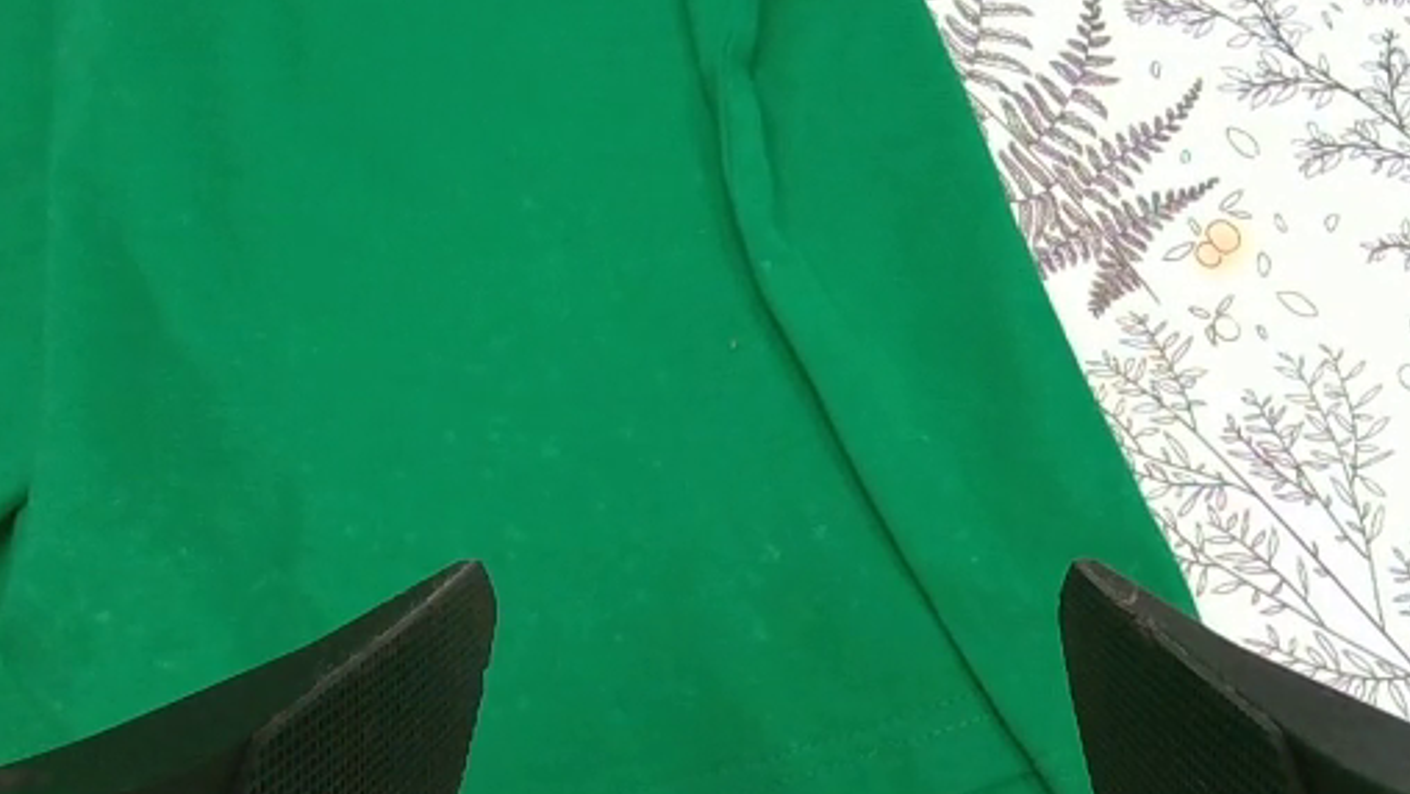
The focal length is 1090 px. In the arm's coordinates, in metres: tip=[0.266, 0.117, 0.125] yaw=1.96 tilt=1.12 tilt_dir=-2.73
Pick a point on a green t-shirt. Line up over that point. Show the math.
Green t-shirt: at (445, 165)
Spot straight below the gripper: (804, 646)
Offset right in the picture ≈ -0.095 m
Offset up in the picture ≈ 0.125 m
Picture right, in the arm's axes = (cos(yaw), sin(yaw)) = (cos(1.96), sin(1.96)) = (-0.379, 0.925)
Picture up, in the arm's axes = (-sin(yaw), cos(yaw)) = (-0.925, -0.379)
Move = offset right × picture right + offset up × picture up = -0.095 × (-0.379, 0.925) + 0.125 × (-0.925, -0.379) = (-0.080, -0.135) m
New position = tip + move = (0.266, 0.117) + (-0.080, -0.135) = (0.186, -0.018) m
Length of the move = √((-0.080)² + (-0.135)²) = 0.157 m
Lined up already (within 0.02 m)? 0.157 ≥ 0.02, so no
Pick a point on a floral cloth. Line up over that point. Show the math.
Floral cloth: at (1311, 40)
Spot straight below the gripper: (804, 646)
Offset right in the picture ≈ 0.134 m
Offset up in the picture ≈ 0.156 m
Picture right, in the arm's axes = (cos(yaw), sin(yaw)) = (cos(1.96), sin(1.96)) = (-0.379, 0.925)
Picture up, in the arm's axes = (-sin(yaw), cos(yaw)) = (-0.925, -0.379)
Move = offset right × picture right + offset up × picture up = 0.134 × (-0.379, 0.925) + 0.156 × (-0.925, -0.379) = (-0.195, 0.065) m
New position = tip + move = (0.266, 0.117) + (-0.195, 0.065) = (0.071, 0.182) m
Length of the move = √((-0.195)² + 0.065²) = 0.206 m
Lined up already (within 0.02 m)? 0.206 ≥ 0.02, so no
